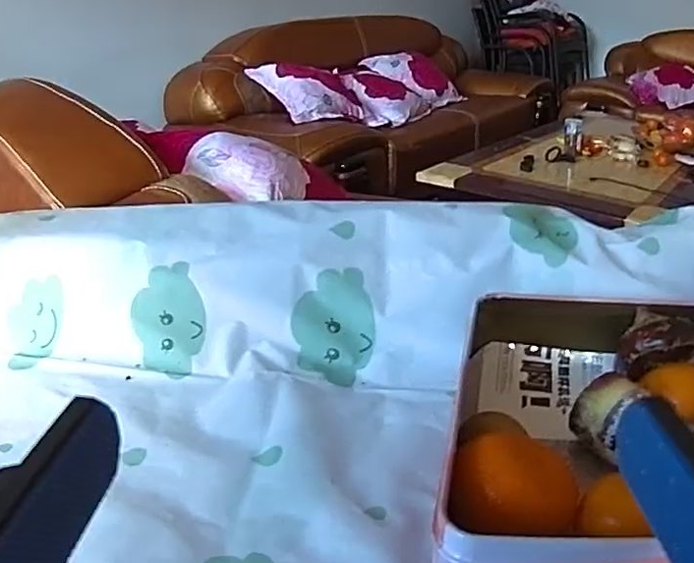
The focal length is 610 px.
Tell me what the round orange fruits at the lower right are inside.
An open box

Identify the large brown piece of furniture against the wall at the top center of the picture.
It is a brown leather sofa.

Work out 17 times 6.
102

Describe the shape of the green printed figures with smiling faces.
They are shaped like puffy, rounded clouds.

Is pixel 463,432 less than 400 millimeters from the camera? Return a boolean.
True

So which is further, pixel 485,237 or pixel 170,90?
Pixel 170,90

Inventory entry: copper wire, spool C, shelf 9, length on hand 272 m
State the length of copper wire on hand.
272 m

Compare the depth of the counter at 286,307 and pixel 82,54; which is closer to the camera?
The counter at 286,307

